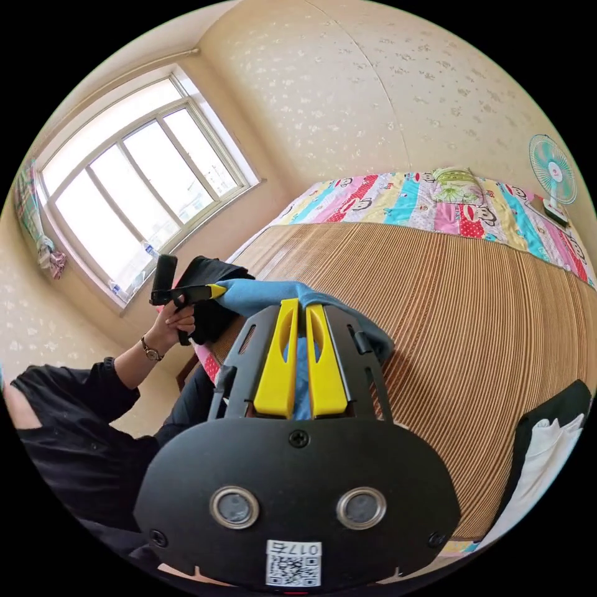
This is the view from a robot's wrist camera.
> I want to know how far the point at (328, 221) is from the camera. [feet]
Depth: 3.2ft.
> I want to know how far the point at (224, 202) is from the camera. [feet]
Depth: 5.6ft.
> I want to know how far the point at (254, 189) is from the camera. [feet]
Depth: 5.9ft.
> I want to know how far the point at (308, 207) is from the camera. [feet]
Depth: 4.3ft.
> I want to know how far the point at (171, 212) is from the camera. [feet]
Depth: 4.7ft.
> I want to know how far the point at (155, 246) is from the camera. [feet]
Depth: 4.7ft.
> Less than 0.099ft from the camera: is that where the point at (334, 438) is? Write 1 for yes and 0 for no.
0
